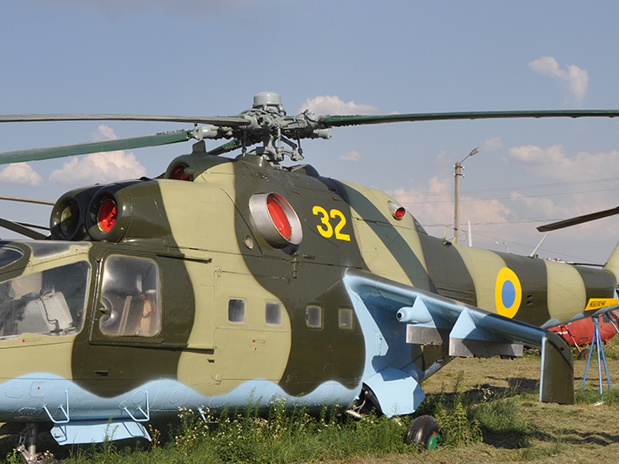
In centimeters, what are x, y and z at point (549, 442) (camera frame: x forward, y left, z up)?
(1158, -356, -313)

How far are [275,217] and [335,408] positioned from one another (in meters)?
2.89

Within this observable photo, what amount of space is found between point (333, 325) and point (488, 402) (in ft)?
16.0

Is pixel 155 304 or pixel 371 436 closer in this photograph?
pixel 155 304

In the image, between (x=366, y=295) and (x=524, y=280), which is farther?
(x=524, y=280)

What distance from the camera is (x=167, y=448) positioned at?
30.2 feet

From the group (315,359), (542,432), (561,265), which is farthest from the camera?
(561,265)

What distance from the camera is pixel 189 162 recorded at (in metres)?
10.1

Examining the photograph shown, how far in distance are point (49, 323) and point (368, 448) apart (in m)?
4.64

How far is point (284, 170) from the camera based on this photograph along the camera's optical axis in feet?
35.6

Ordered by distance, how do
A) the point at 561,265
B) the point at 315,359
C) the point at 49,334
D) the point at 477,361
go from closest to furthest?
1. the point at 49,334
2. the point at 315,359
3. the point at 561,265
4. the point at 477,361

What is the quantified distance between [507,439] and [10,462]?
7.26 meters

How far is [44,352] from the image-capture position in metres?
7.93

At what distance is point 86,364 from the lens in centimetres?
814

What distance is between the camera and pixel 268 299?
9.76m

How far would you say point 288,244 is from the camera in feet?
32.9

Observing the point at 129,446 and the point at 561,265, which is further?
the point at 561,265

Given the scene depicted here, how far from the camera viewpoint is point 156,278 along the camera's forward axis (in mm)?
8772

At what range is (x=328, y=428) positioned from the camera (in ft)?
34.1

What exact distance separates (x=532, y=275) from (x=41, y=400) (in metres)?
9.17

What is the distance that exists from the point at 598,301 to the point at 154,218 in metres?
9.78

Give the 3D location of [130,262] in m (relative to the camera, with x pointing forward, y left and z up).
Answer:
(8.60, 2.02, -0.34)

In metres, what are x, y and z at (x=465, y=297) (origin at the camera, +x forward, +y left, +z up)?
(12.84, -2.56, -1.08)
